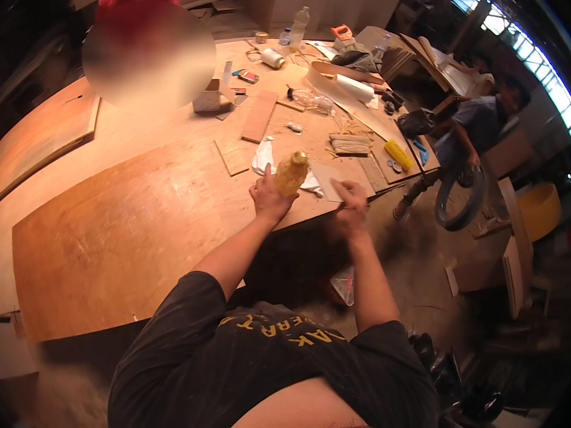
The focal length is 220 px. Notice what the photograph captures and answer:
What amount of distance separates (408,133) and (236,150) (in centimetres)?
94.3

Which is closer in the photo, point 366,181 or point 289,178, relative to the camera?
point 289,178

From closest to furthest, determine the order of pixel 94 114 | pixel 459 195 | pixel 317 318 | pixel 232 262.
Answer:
pixel 232 262 < pixel 94 114 < pixel 317 318 < pixel 459 195

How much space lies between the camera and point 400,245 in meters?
1.802

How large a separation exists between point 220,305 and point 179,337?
0.113 metres

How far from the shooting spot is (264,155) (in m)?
0.832

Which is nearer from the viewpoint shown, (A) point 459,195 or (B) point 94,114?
(B) point 94,114

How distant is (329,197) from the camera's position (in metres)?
0.468

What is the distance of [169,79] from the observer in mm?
851

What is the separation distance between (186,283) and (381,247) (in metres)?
1.734

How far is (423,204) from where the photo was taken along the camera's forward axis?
77.13 inches

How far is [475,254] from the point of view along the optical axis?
79.42 inches

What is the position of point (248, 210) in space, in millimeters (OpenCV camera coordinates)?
(-128, -13, 759)

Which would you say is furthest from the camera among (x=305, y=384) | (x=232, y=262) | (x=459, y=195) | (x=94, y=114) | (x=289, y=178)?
(x=459, y=195)

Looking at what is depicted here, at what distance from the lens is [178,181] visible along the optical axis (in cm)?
71.3

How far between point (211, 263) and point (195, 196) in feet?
1.352

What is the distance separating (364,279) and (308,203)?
0.413 m

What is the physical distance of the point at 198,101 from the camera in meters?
0.773

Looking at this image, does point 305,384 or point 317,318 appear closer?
point 305,384

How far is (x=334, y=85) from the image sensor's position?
0.975m

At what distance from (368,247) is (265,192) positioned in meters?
0.285

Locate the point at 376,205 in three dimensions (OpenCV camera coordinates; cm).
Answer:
(78.7, -7.6, 178.5)

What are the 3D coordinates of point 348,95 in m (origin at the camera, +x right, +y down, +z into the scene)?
(0.334, -0.611, 0.989)
